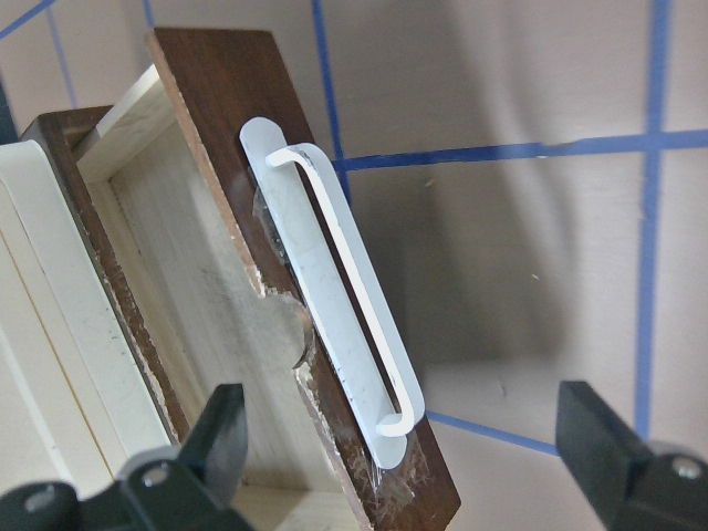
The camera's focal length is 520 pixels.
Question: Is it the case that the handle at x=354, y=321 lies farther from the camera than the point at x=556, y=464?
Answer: No.

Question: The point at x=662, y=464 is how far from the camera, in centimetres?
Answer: Around 10.1 cm.

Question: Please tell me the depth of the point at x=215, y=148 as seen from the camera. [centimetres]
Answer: Estimated at 24.3 cm.

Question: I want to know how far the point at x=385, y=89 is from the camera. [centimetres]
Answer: Maybe 38.8 cm.

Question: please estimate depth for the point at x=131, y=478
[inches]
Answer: 3.8 in, roughly.

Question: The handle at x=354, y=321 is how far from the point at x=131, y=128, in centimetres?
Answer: ~18.5 cm

